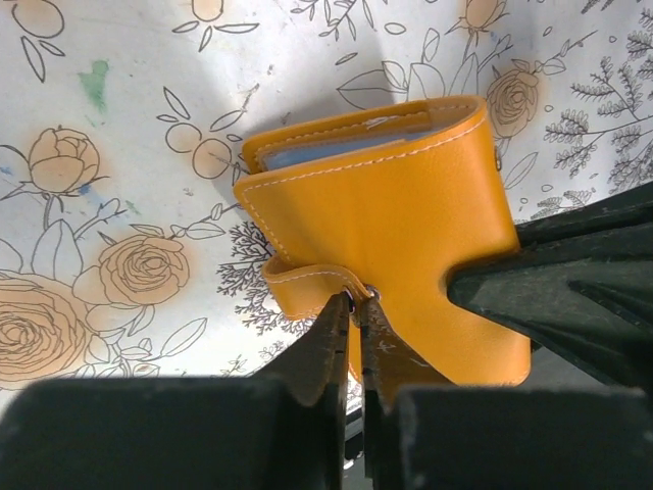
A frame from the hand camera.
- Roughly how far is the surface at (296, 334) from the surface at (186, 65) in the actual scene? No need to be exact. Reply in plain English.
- 10 cm
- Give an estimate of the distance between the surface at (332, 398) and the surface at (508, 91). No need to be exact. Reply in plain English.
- Best guess: 15 cm.
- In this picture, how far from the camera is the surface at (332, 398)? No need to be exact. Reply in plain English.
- Somewhere near 7 cm.
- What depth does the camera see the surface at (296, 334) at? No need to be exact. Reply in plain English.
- Looks like 18 cm.
